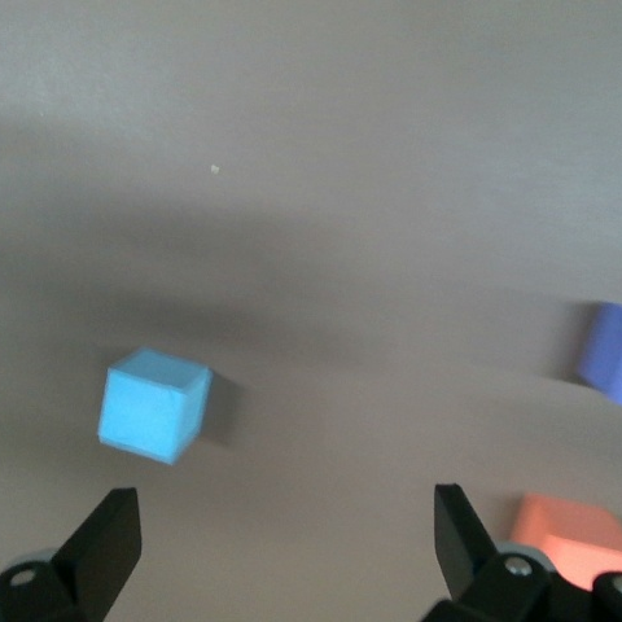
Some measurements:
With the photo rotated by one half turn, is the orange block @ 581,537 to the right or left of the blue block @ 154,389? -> left
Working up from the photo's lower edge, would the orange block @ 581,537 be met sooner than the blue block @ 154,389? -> yes
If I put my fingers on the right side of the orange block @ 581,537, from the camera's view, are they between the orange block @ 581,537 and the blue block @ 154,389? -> no
